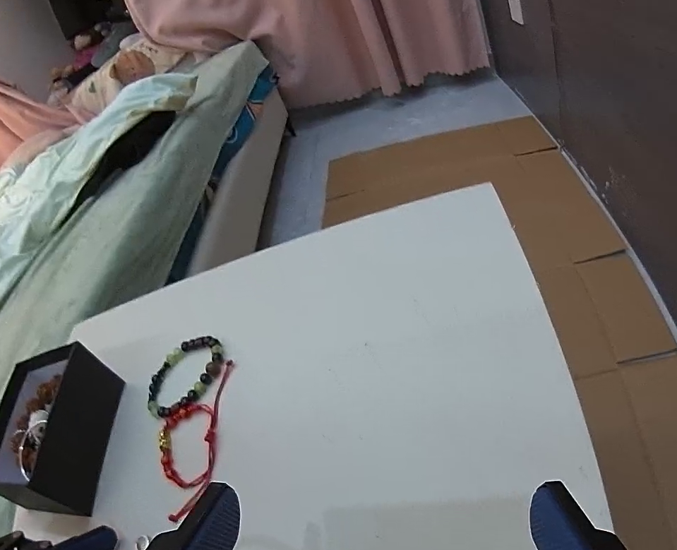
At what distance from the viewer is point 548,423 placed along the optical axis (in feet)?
0.55

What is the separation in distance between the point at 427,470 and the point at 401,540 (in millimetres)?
35

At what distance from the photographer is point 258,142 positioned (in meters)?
1.19

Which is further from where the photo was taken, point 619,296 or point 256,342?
point 619,296

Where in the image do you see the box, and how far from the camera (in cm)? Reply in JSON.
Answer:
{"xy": [83, 438], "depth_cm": 25.3}

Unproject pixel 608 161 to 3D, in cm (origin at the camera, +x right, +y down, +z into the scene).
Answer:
(53.9, -26.6, 76.0)

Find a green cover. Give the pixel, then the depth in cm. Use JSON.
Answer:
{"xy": [44, 255], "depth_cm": 65.0}

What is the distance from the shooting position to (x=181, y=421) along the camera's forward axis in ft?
0.85

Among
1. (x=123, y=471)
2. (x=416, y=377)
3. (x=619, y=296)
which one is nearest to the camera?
(x=416, y=377)

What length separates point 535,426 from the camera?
6.74 inches

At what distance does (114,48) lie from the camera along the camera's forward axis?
1.81m

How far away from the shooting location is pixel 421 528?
0.525 ft

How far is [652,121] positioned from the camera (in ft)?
1.75

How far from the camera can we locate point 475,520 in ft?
0.50

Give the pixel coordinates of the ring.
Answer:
[140, 542]

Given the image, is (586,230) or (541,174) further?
(541,174)

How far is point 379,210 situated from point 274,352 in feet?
2.85

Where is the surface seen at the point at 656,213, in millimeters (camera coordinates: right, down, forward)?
(534, -139, 604)

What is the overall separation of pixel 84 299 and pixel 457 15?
56.75 inches

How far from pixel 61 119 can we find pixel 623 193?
2019mm
